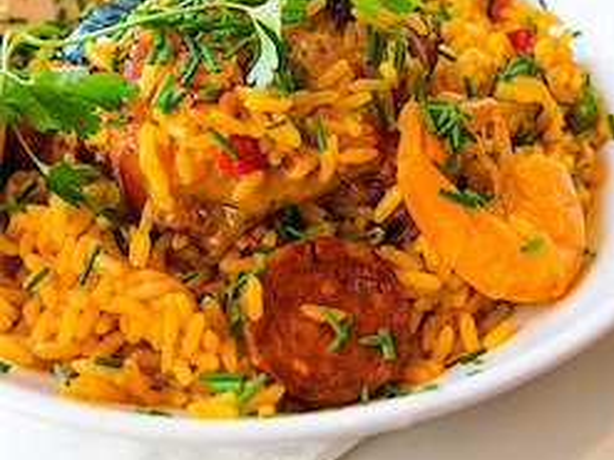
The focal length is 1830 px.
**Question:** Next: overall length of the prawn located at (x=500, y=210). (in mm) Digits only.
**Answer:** 62

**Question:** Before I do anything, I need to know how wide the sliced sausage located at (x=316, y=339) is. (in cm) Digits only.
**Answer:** 4.1

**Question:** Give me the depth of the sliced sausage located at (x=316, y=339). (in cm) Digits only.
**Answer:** 44.8

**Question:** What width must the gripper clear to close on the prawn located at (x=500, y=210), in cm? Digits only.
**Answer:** 3.8

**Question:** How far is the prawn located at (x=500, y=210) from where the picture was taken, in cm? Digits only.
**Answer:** 47.6

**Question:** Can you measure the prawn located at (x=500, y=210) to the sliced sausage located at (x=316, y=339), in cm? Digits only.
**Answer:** 6.2

